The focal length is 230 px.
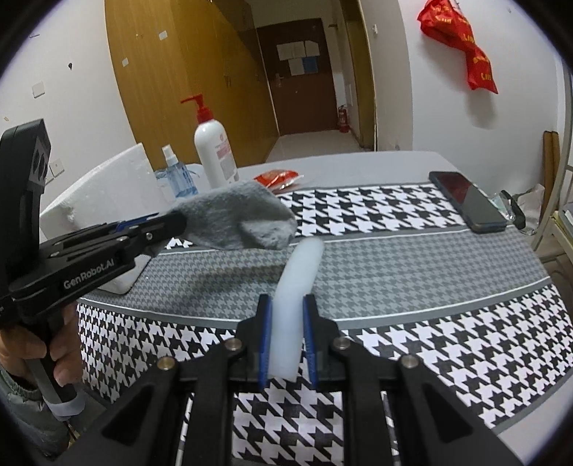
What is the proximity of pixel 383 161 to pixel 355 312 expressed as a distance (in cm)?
35.6

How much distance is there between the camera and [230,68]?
1675mm

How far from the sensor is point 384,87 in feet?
4.288

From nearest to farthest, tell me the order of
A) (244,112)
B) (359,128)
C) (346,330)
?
1. (346,330)
2. (244,112)
3. (359,128)

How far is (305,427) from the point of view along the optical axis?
0.114m

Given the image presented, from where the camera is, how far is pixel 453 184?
29.6 cm

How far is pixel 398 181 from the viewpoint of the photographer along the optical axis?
1.139ft

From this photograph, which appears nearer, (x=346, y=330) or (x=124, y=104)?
(x=346, y=330)

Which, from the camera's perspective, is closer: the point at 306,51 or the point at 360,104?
the point at 360,104

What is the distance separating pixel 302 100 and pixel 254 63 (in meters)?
1.077

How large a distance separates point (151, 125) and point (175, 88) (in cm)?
34.2

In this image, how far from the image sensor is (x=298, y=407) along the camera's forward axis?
5.03 inches

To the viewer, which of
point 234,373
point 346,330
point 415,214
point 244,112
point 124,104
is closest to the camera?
point 234,373

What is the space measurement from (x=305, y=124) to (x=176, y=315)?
386.0 centimetres

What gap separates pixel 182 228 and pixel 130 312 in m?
0.170

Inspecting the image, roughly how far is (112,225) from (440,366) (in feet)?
0.973

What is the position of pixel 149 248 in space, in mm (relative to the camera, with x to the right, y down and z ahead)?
(-107, 11, 152)

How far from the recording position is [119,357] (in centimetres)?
17.3

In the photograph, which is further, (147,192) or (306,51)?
(306,51)

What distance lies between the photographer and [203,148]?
12.85 inches

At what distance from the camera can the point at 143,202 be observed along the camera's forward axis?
0.295 metres

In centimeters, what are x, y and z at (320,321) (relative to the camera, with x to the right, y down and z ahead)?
(1.4, 3.7, 8.9)

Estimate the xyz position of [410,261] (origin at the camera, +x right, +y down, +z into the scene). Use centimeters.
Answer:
(13.4, 2.9, 21.5)
